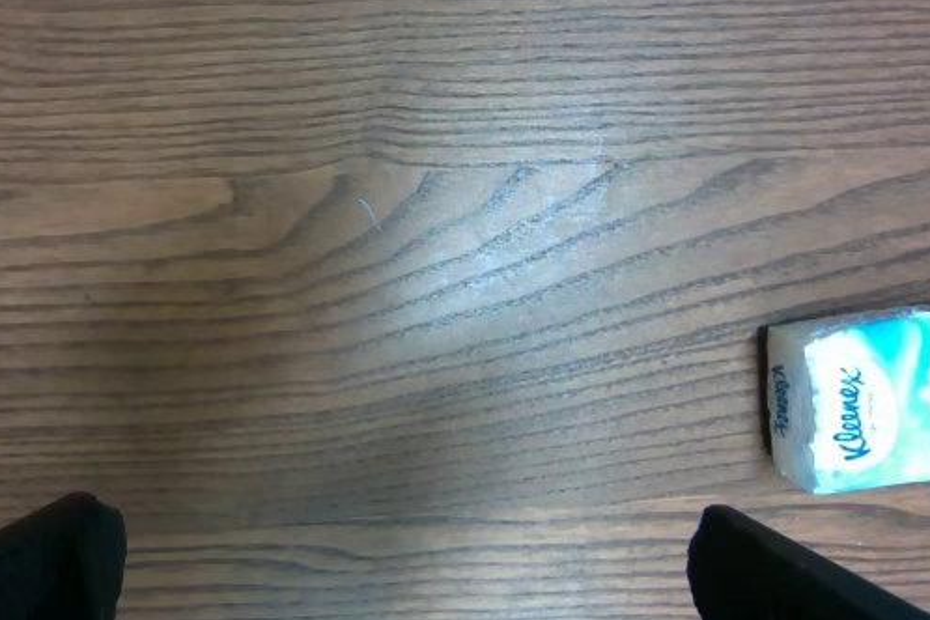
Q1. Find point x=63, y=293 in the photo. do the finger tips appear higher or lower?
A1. lower

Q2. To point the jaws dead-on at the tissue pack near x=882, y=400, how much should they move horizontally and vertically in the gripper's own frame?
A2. right: 0.149 metres; down: 0.032 metres

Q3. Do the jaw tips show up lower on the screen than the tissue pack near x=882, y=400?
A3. yes

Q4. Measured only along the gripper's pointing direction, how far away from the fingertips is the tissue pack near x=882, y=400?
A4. 0.084 metres

